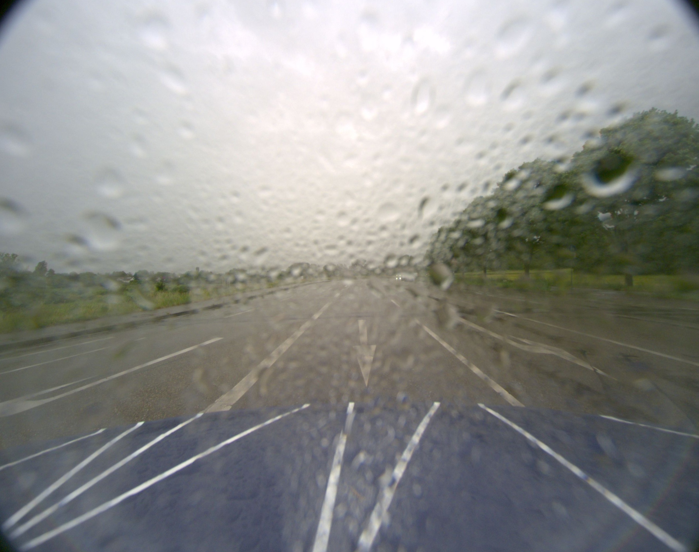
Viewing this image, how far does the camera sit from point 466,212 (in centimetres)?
3541

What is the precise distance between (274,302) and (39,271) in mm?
36131

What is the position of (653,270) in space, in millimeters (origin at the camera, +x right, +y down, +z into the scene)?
(48736, -866, 40044)

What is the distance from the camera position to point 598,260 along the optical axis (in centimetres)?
5122

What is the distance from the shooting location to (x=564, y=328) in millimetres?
6812

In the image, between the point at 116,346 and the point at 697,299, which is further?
the point at 697,299

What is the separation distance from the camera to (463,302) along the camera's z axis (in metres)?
12.5

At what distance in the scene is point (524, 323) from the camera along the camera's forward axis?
7.56 metres

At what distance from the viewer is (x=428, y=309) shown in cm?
1065

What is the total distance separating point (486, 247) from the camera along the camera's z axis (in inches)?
1270

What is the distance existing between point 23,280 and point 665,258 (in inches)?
3513

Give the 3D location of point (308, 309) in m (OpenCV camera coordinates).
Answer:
(-1.98, 1.63, 12.07)

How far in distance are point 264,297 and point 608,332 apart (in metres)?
20.5

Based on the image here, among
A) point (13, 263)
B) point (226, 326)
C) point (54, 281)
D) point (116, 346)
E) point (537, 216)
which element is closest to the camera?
point (116, 346)

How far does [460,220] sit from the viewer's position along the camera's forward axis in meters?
35.8

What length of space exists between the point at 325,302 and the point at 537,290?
14.1 meters

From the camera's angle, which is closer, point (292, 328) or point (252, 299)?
point (292, 328)

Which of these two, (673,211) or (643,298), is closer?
(643,298)

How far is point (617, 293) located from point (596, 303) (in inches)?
239

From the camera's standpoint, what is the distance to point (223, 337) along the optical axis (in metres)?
7.42

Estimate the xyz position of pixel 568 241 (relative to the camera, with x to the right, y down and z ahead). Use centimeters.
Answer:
(1953, -307, 2240)

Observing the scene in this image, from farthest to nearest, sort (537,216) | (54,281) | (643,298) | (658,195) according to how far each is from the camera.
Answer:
(54,281) > (537,216) > (658,195) > (643,298)

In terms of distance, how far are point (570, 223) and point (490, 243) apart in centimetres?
1639
